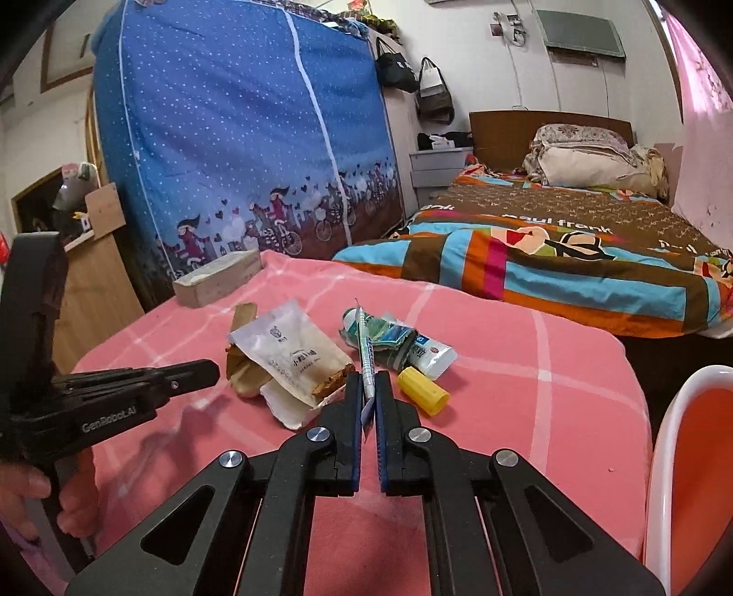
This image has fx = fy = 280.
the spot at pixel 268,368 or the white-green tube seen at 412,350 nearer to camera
spot at pixel 268,368
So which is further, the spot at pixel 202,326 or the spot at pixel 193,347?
spot at pixel 202,326
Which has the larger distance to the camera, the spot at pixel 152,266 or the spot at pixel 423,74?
spot at pixel 423,74
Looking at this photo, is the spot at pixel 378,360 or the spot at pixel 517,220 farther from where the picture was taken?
spot at pixel 517,220
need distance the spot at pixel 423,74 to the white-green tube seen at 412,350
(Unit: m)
2.585
